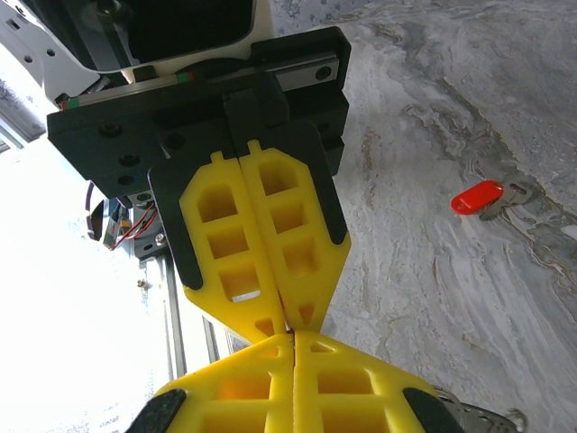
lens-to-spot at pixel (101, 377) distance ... 31 cm
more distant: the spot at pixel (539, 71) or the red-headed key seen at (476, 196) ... the spot at pixel (539, 71)
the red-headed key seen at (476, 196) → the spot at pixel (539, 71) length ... 21 cm
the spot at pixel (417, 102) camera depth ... 42 cm
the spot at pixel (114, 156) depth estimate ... 11 cm
